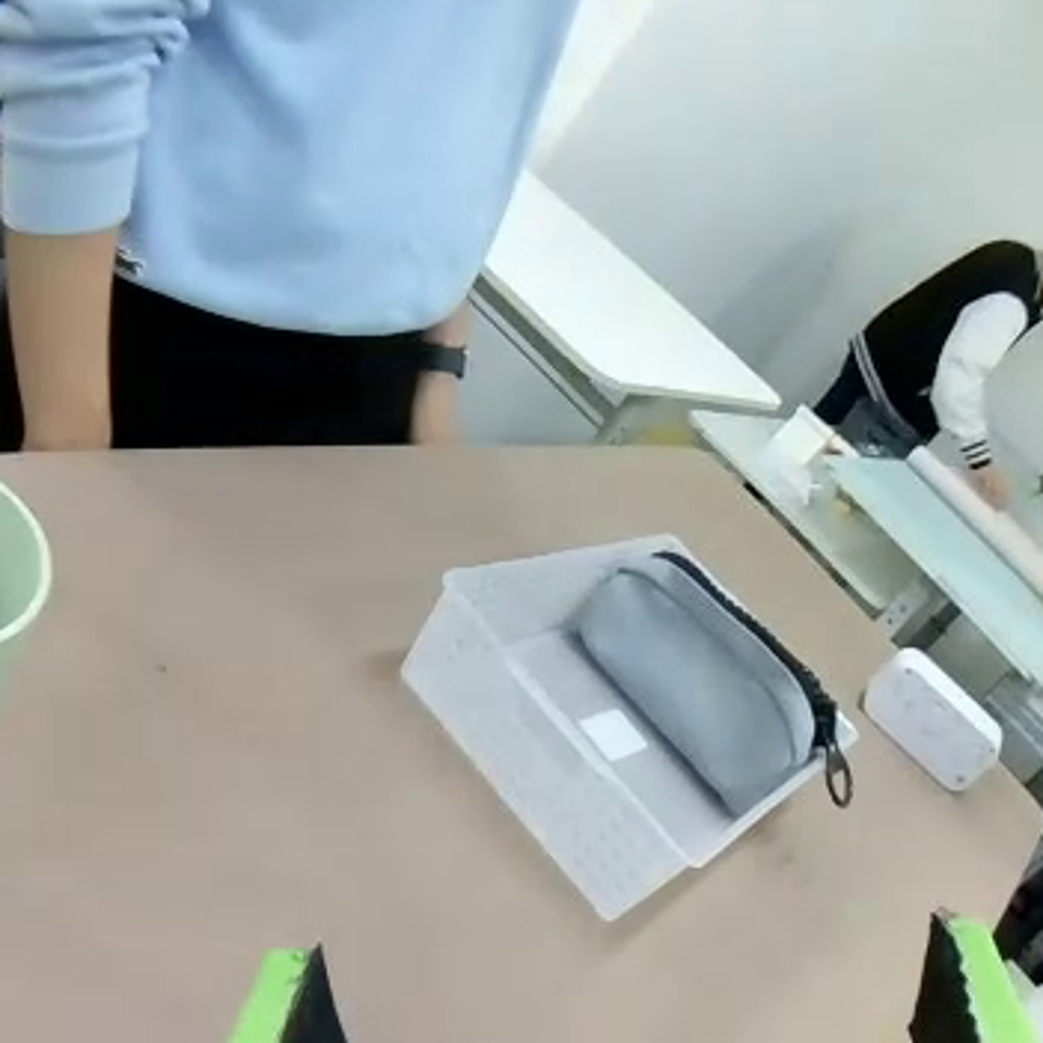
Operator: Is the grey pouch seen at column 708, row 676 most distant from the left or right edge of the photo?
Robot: left
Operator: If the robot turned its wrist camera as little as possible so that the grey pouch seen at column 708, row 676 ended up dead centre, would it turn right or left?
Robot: right
